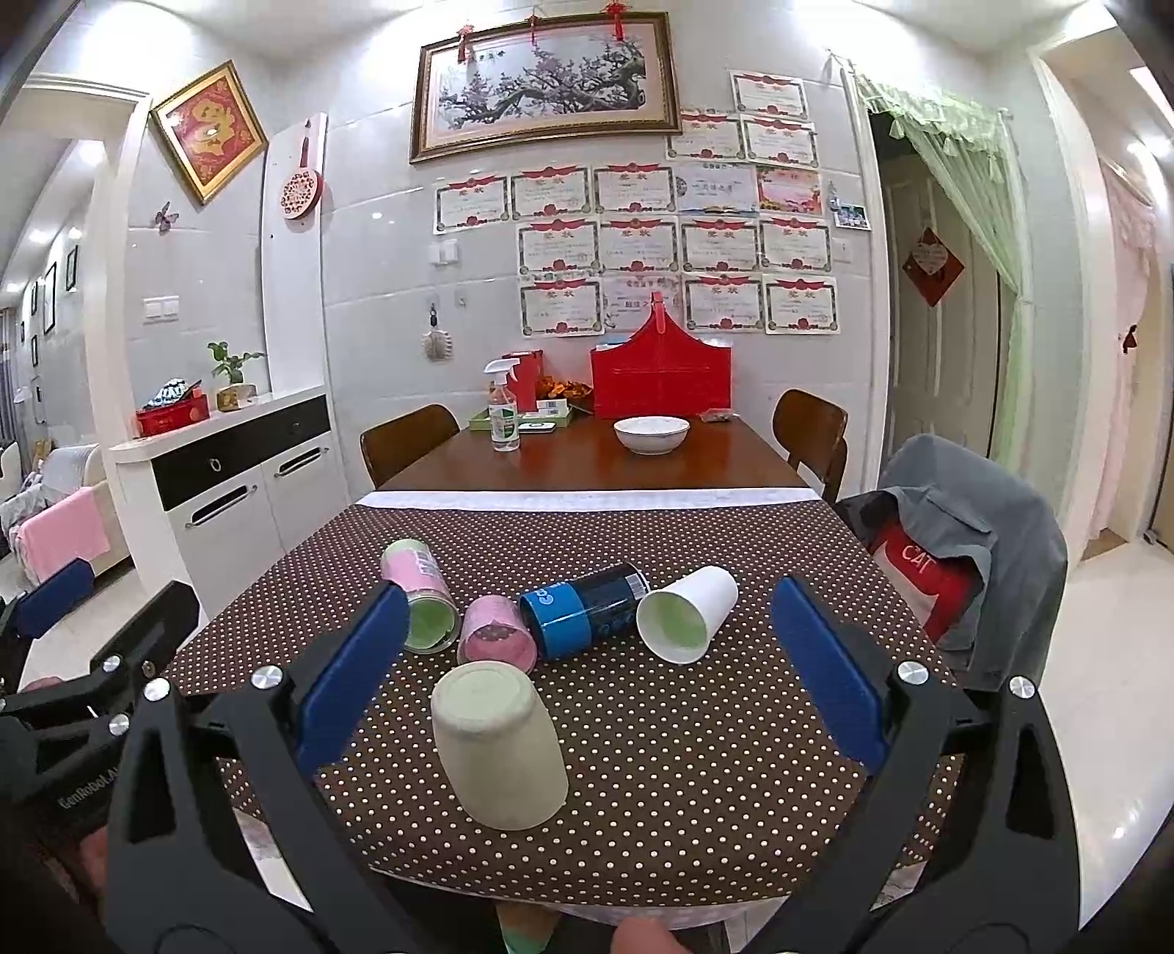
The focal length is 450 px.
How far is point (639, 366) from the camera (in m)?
1.305
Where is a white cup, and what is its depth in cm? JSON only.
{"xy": [679, 617], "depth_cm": 39.2}
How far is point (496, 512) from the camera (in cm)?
72.9
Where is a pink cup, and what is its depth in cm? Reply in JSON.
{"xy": [495, 634], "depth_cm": 34.8}
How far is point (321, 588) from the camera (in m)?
0.495
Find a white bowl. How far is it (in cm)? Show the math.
Pixel: (646, 435)
Endpoints: (617, 435), (685, 435)
Apparent size = 685 - 617 = 68 px
Real size ≈ 14.8 cm
Distance from the camera = focal length · real size / apparent size = 450 · 14.8 / 68 = 97.9 cm
